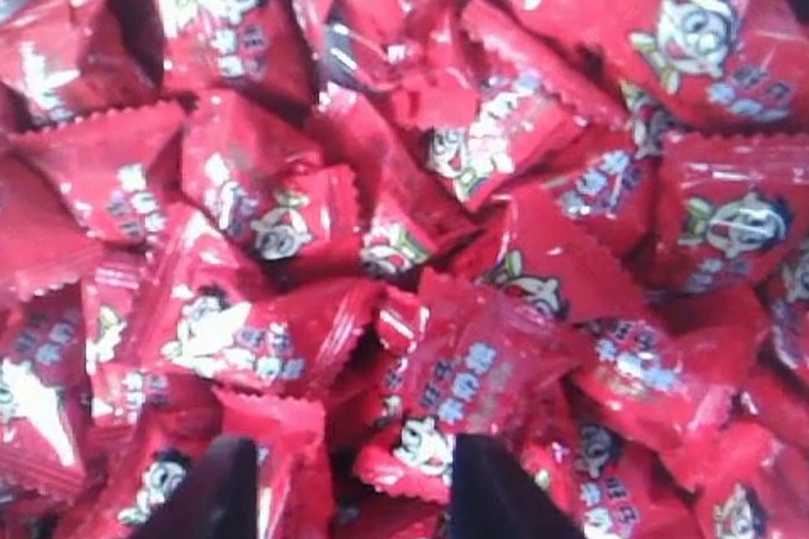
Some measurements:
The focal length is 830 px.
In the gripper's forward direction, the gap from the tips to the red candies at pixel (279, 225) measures 4 cm.
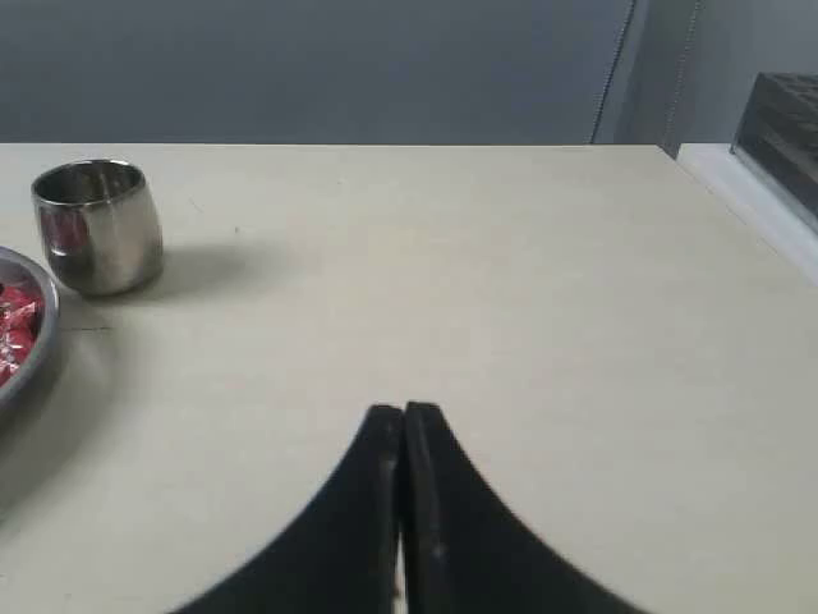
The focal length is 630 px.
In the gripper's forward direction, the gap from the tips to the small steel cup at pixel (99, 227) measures 29 cm.
